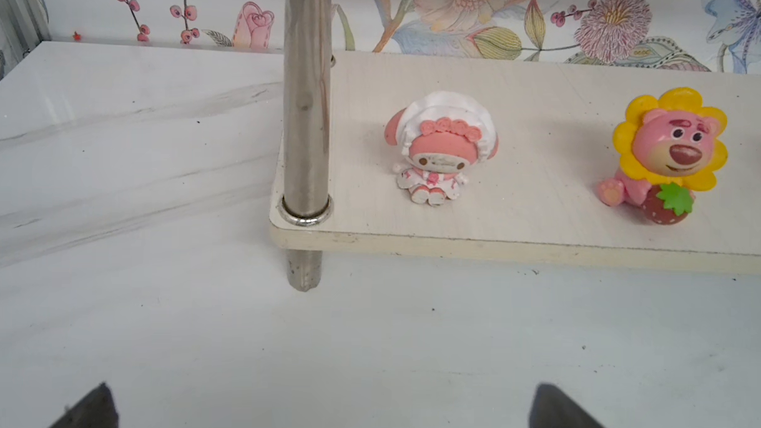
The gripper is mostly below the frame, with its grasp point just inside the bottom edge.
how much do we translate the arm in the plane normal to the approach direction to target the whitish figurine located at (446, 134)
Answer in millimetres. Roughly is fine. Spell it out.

Sixty-one millimetres right; nine millimetres up.

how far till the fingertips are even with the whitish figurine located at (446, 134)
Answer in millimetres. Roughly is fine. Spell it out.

One hundred thirty-five millimetres.

